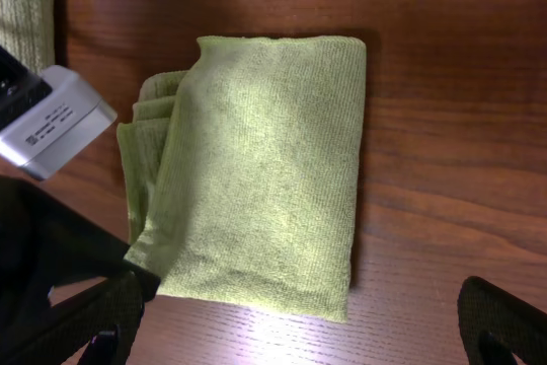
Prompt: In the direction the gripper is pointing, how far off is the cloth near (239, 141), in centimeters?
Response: 12.3 cm

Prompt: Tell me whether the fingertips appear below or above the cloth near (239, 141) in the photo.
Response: below

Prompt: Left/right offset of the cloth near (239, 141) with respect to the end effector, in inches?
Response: 1.4 in to the left

